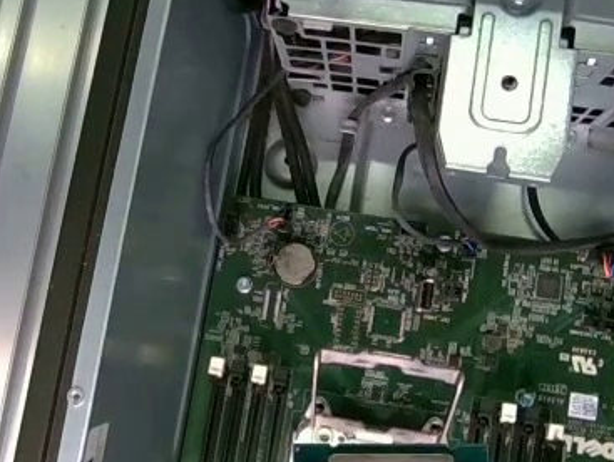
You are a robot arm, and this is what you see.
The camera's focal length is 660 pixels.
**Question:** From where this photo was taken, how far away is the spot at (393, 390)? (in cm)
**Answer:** 31.9 centimeters

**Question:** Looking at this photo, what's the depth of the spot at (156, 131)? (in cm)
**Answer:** 20.1 centimeters

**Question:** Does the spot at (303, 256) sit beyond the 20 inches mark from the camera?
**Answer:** nope

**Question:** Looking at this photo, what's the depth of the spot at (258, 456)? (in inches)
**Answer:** 12.5 inches

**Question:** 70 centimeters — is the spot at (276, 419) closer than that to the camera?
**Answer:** yep

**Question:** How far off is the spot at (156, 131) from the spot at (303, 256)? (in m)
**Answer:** 0.137 meters

